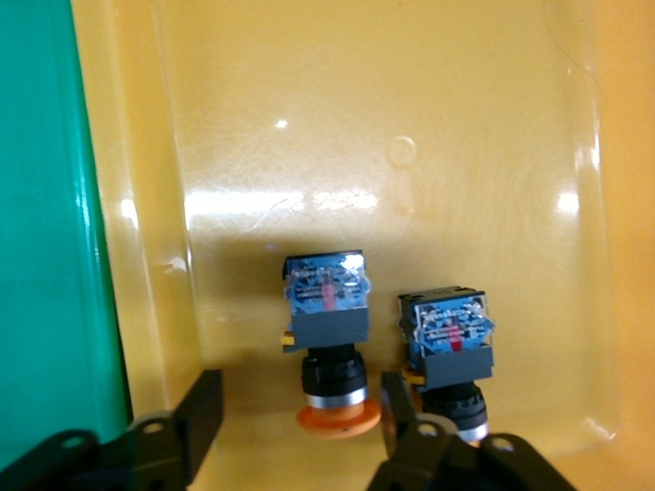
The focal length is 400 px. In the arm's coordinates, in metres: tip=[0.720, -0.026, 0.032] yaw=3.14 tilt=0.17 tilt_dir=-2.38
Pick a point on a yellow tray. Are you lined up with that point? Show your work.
Yellow tray: at (389, 153)
Where the gripper would land: (302, 385)
Offset right in the picture: about 0.046 m
Offset up in the picture: about 0.106 m
Picture right, in the arm's axes = (cos(yaw), sin(yaw)) = (cos(3.14), sin(3.14)) = (-1.000, 0.002)
Picture up, in the arm's axes = (-sin(yaw), cos(yaw)) = (-0.002, -1.000)
Move = offset right * picture right + offset up * picture up = 0.046 * (-1.000, 0.002) + 0.106 * (-0.002, -1.000) = (-0.046, -0.106) m
Goal = tip + move = (0.720, -0.026) + (-0.046, -0.106) = (0.674, -0.132) m
Distance to move = sqrt((-0.046)^2 + (-0.106)^2) = 0.116 m
Lined up (within 0.02 m)? 0.116 >= 0.02, so no
